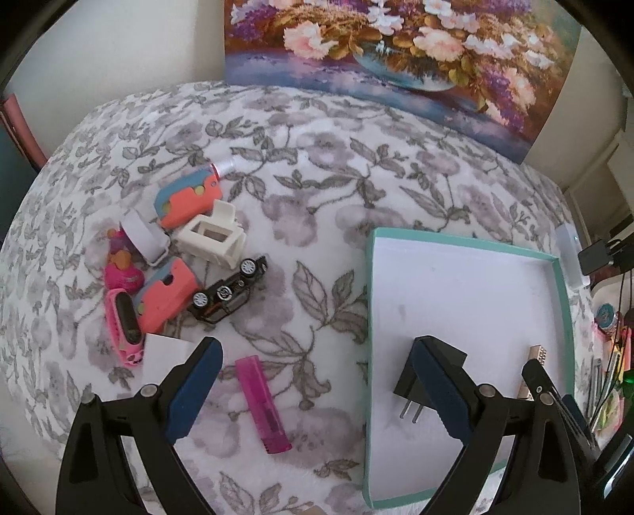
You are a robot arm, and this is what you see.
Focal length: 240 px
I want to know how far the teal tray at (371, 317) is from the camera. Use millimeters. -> Somewhere near 166 millimeters.
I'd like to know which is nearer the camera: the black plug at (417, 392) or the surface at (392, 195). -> Pretty sure it's the black plug at (417, 392).
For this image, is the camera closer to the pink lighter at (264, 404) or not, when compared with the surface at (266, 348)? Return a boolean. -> true
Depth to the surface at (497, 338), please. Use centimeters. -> I'd estimate 19.2 centimeters.
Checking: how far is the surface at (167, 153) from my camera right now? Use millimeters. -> Around 256 millimeters.
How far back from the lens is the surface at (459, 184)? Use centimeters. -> It's roughly 26.6 centimeters from the lens.
